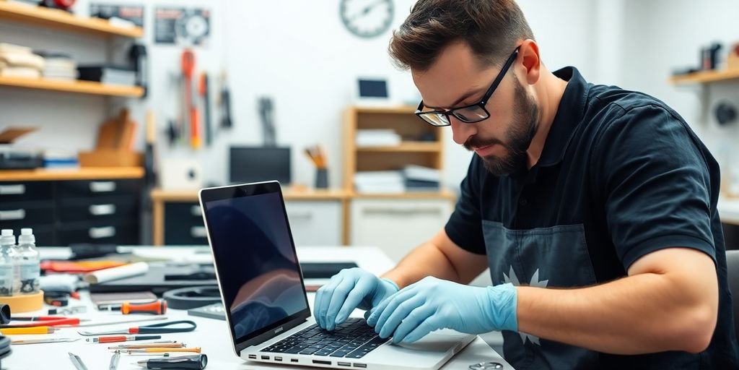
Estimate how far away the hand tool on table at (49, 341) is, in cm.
111.4
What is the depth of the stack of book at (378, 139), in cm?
402.3
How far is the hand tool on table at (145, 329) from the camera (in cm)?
117.1
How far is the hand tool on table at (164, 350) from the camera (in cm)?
104.9
